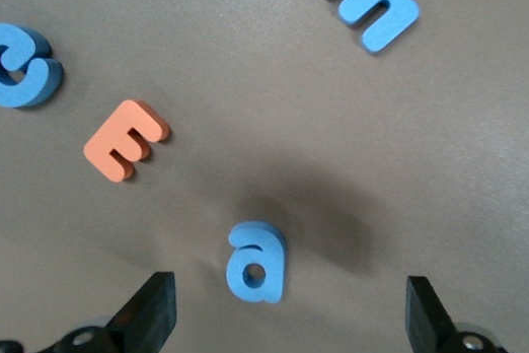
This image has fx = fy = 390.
Viewing this photo on a small screen that starts at the top and scrolls down, which of the orange letter at 118,143 or the blue letter at 16,49 comes into view first?
Answer: the blue letter
Camera's view: is rightward or leftward the way to push the blue letter at 16,49 so it ends up touching the orange letter at 118,143?
Answer: rightward
With y measured upward from the image's bottom edge, is the y of the blue letter at 16,49 less than the y of the orange letter at 118,143?
Answer: no
To drag a cursor across this photo from the blue letter at 16,49 to the orange letter at 118,143, which way would you move the mouse, left or right?
Answer: right
